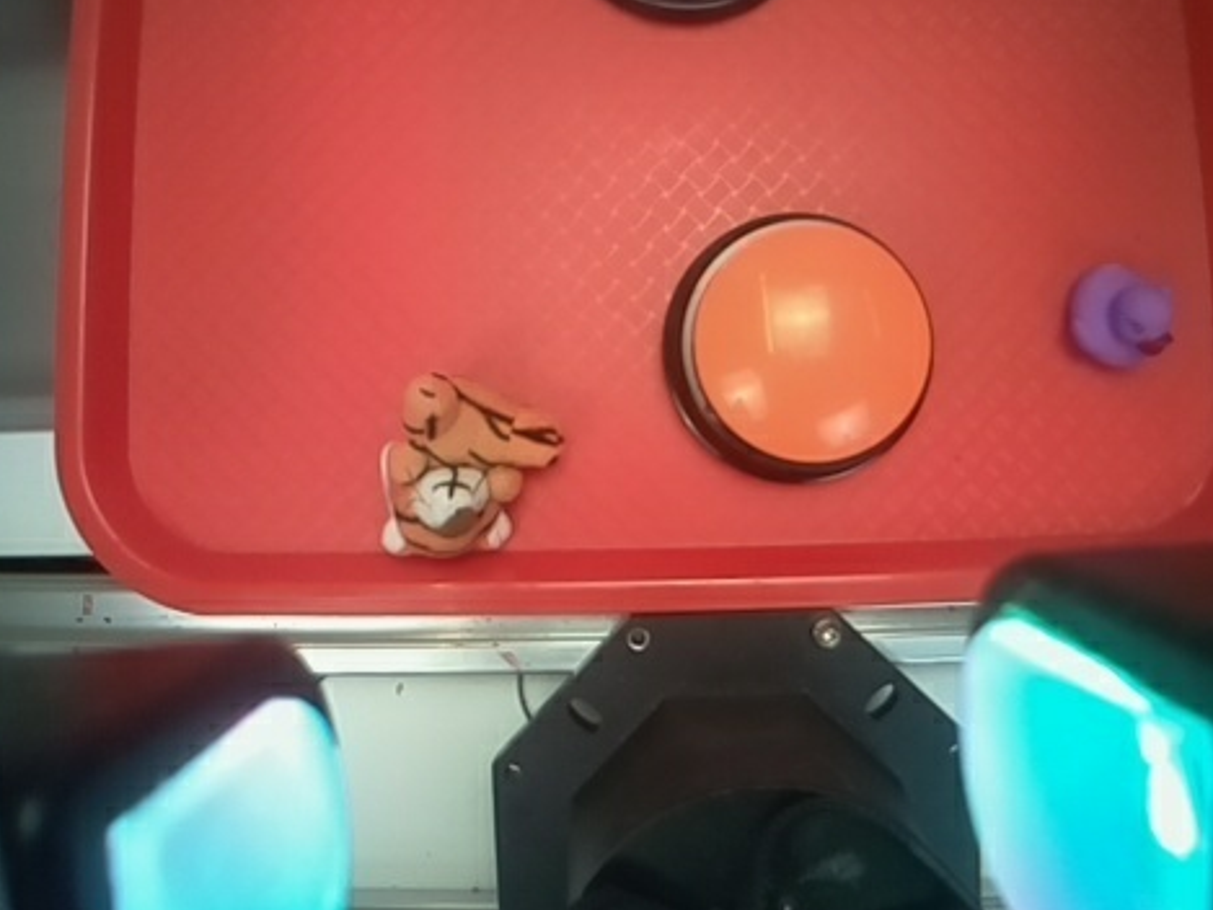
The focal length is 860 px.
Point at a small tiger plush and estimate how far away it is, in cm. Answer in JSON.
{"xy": [464, 466], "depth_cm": 26.6}
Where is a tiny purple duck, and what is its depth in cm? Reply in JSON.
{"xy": [1121, 316], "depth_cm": 27.7}
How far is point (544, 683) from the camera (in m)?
0.279
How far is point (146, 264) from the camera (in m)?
0.286
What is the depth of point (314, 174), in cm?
28.9
